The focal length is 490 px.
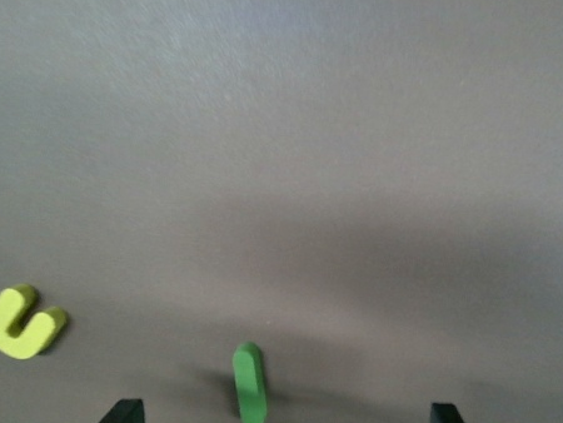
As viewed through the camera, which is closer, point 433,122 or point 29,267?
point 433,122

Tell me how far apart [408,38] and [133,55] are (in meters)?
0.10

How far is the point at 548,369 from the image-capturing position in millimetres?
170

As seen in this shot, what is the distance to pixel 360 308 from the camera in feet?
0.58

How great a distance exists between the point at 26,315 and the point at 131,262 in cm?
4.8

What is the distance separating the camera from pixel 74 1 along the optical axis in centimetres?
17.6

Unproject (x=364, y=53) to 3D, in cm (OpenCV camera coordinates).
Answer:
(2.8, -5.4, 16.5)

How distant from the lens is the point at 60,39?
7.00 inches

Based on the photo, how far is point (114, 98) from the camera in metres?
0.18

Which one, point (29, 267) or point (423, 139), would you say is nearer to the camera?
point (423, 139)

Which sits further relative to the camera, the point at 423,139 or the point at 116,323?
the point at 116,323

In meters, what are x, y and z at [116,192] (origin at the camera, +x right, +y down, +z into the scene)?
(-0.060, -0.007, 0.182)

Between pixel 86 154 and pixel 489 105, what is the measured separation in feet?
0.47

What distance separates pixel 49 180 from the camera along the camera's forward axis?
0.18 metres

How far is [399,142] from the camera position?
0.17 m

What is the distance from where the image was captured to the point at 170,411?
0.19 m

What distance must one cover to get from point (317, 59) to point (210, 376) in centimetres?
12.4

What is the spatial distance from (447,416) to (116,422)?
0.09 meters

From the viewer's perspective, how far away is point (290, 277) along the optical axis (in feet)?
0.58

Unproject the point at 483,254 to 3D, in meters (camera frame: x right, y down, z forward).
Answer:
(0.073, 0.015, 0.168)

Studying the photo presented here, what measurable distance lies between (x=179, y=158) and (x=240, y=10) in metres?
0.06
